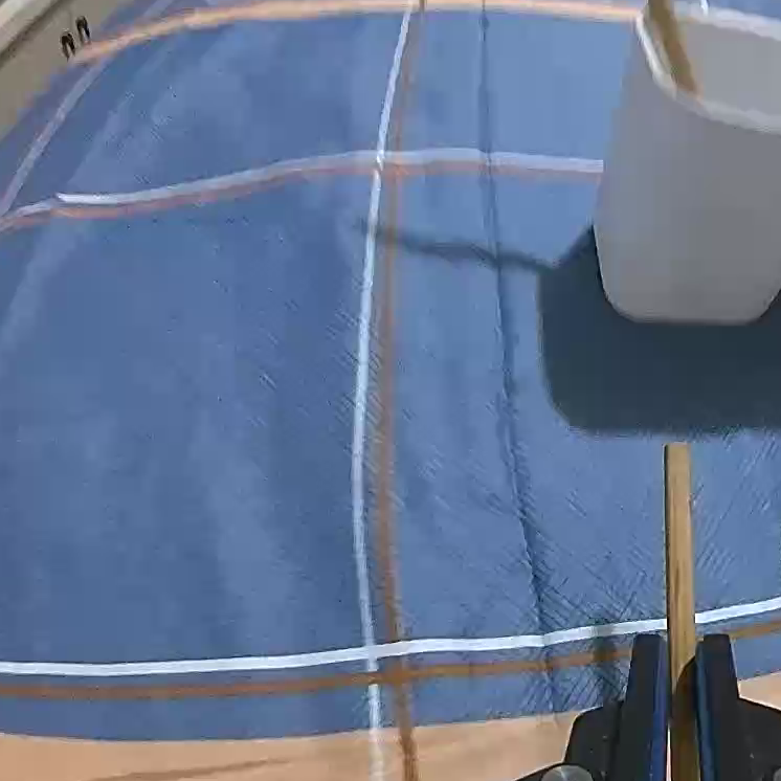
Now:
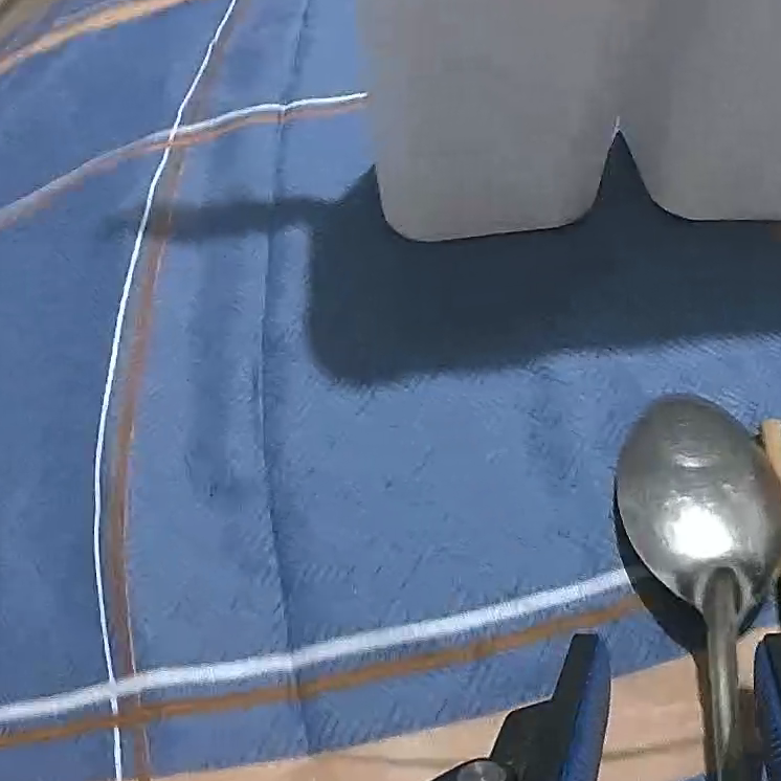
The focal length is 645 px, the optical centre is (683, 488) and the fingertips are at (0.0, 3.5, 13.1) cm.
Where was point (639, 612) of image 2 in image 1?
out of view
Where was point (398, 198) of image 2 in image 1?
[619, 283]
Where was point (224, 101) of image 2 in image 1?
[423, 134]
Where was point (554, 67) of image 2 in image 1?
[774, 221]
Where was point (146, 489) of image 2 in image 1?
[406, 488]
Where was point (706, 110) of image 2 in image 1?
out of view
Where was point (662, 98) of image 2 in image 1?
out of view
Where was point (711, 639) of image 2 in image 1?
out of view
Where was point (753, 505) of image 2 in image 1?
out of view
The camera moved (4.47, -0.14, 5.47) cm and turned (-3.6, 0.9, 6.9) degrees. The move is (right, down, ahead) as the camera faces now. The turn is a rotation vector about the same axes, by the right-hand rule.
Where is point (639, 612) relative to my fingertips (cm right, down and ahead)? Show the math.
In image 1: out of view, so can't triangulate
Depth by eye ≈ 13.5 cm
Right of the camera = (x - centre x) · depth / focal length = (639 - 683) · 13.5 / 645 = -0.9 cm
Down from the camera = (y - centre y) · depth / focal length = (612 - 488) · 13.5 / 645 = 2.6 cm
Offset = (right, down, depth) - fingertips = (-0.9, 2.6, 13.5) - (0.0, 3.5, 13.1) = (-0.9, -0.9, 0.4) cm
Would the fingertips close on that exact spot? maybe
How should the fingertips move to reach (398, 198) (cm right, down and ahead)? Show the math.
In image 1: (619, 283)
Lens distortion: too large to triangulate
Depth by eye ≈ 14.6 cm
Right of the camera ≈ -7.5 cm
Down from the camera ≈ -7.7 cm
Offset = (right, down, depth) - fingertips = (-7.5, -7.7, 14.6) - (0.0, 3.5, 13.1) = (-7.5, -11.2, 1.5) cm
Would the fingertips close on that exact spot? no
